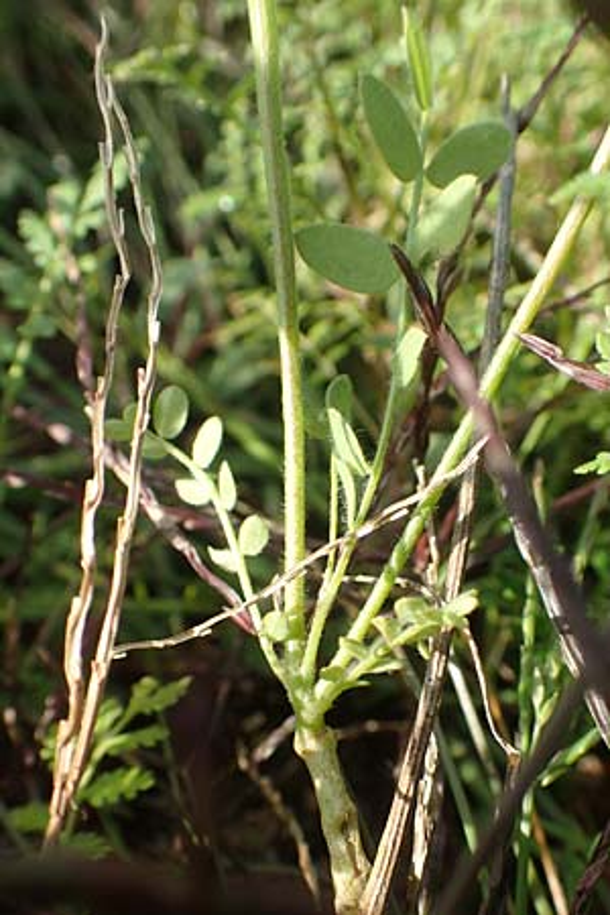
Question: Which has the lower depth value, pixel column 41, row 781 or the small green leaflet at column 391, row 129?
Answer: the small green leaflet at column 391, row 129

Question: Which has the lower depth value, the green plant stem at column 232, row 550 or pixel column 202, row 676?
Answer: the green plant stem at column 232, row 550

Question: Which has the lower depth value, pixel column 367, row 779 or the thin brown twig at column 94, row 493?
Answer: the thin brown twig at column 94, row 493

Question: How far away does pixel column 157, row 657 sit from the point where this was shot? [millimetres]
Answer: around 312 mm

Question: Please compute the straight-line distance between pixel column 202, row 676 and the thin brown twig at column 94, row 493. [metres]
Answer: around 0.074 m

